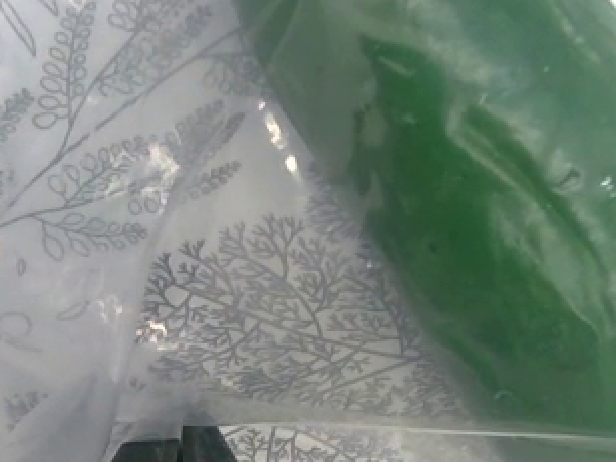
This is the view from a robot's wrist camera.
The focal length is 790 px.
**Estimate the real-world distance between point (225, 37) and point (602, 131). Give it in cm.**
4.9 cm.

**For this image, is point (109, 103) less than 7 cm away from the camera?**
No.

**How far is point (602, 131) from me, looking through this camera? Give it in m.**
0.096 m.

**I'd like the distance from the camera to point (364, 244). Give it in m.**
0.130 m.

